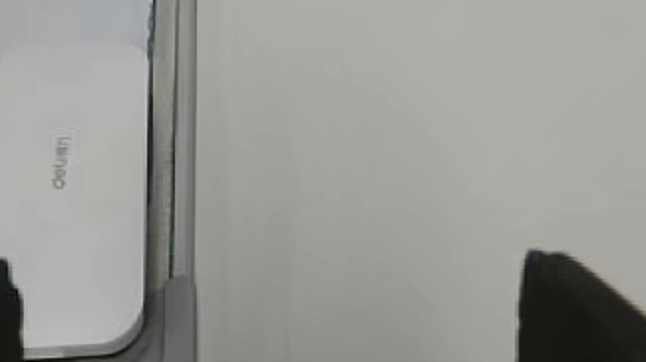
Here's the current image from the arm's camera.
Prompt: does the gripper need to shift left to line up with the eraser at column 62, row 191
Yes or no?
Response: yes

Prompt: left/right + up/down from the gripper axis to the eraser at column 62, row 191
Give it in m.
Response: 0.07 m left, 0.10 m down

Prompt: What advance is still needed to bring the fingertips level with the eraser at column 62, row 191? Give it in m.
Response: around 0.22 m

